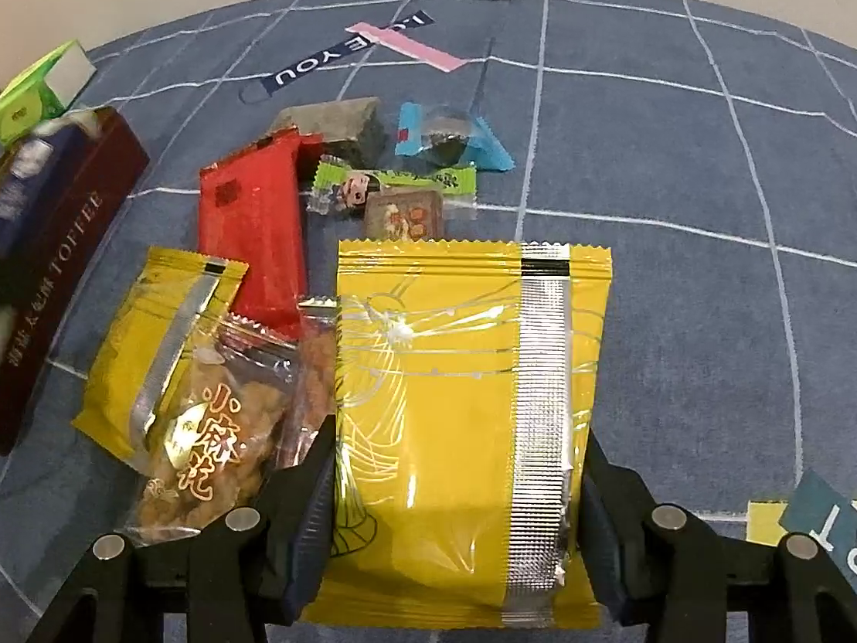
teleop here, will the yellow foil snack packet at (467,349) fit between the pads at 8 centimetres open?
yes
depth check: the yellow pouch at (179,290) vs the yellow foil snack packet at (467,349), which is farther
the yellow pouch
